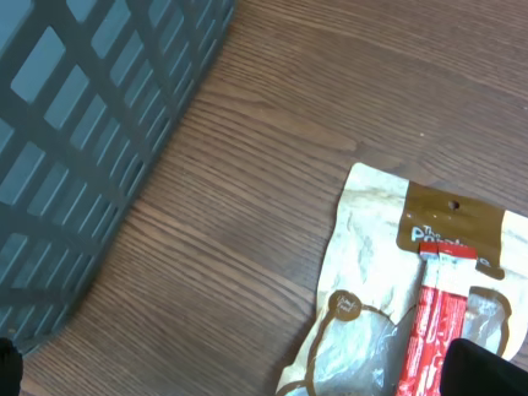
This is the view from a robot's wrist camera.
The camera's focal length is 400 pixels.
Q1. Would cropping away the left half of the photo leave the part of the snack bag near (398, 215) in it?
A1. Yes.

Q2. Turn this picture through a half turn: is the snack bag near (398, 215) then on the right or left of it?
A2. Left.

